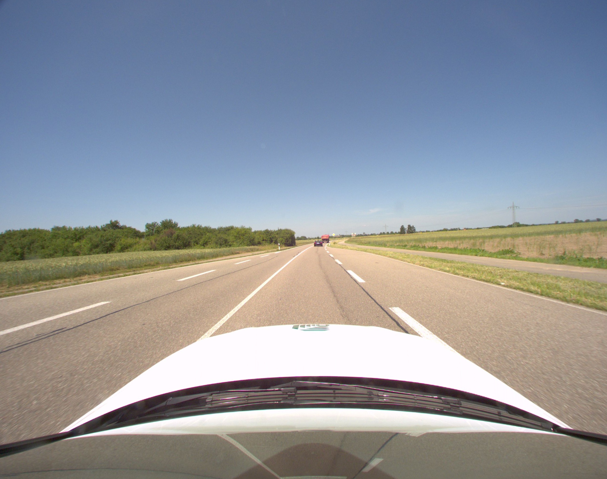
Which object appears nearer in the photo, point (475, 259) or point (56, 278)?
point (475, 259)

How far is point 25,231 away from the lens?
56.4 meters

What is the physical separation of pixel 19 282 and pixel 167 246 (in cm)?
3957

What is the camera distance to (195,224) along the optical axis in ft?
217

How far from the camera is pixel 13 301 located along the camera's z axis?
6.15m

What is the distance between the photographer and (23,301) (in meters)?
6.07

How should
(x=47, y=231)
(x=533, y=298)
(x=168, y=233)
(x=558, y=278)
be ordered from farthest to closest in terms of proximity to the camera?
(x=47, y=231)
(x=168, y=233)
(x=558, y=278)
(x=533, y=298)

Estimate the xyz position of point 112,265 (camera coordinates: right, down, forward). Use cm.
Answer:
(-1626, 227, 1892)

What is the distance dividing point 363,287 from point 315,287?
59.6 inches

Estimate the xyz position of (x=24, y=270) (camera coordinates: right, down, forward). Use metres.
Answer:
(-17.25, 1.95, 13.80)

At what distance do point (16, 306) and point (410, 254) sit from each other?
20072 mm

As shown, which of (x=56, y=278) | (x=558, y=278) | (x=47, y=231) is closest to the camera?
(x=558, y=278)

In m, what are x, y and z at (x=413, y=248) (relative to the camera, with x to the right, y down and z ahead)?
(12.36, 1.14, 26.63)

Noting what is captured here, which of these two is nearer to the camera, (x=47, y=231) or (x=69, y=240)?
(x=69, y=240)

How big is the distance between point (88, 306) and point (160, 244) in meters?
51.7

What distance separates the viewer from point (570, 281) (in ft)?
23.2

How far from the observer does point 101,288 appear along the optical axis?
7651mm

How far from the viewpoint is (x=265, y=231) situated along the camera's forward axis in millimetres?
63746

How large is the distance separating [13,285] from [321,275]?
17692 mm

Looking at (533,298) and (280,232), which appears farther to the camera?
(280,232)

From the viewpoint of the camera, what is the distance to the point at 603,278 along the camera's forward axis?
7264 millimetres

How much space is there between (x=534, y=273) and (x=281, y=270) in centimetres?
1007

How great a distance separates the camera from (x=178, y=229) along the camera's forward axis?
6425cm
